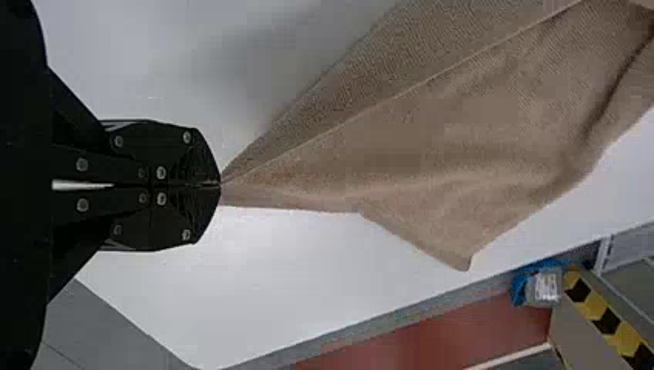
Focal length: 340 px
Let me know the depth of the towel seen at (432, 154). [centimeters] ~28.9 centimeters.
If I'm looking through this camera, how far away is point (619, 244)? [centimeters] ~171.7 centimeters.
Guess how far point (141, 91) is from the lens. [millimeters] ~231 millimeters.
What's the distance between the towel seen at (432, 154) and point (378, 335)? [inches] ~76.9 inches.
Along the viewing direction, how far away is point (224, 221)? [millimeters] ~305 millimeters.
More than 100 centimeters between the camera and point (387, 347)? Yes.
